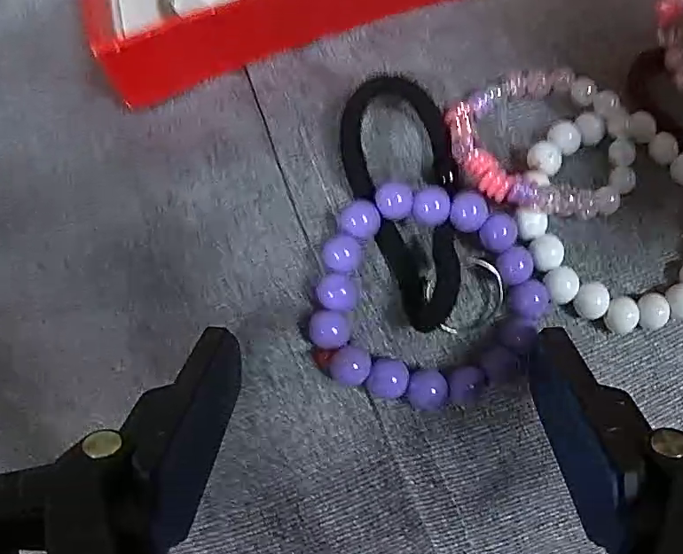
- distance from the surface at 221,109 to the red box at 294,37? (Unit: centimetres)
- 3.2 cm
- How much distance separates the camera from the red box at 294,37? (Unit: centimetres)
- 15.5 cm
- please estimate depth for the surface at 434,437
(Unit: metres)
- 0.127 m
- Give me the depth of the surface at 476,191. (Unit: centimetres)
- 13.6 cm
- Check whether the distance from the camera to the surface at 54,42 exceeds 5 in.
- Yes
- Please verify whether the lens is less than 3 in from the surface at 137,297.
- No
